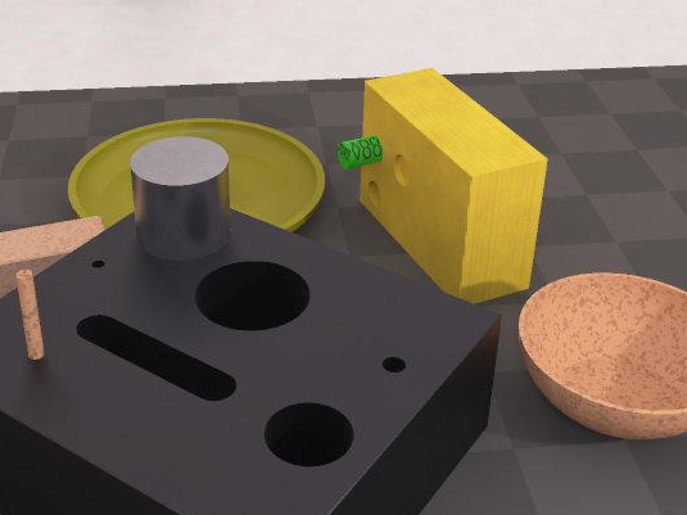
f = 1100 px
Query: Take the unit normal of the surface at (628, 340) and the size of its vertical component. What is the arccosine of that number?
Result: 44 deg
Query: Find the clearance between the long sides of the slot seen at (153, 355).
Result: 16mm
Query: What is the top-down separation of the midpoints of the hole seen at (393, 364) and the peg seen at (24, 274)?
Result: 138mm
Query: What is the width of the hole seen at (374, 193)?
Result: 15mm
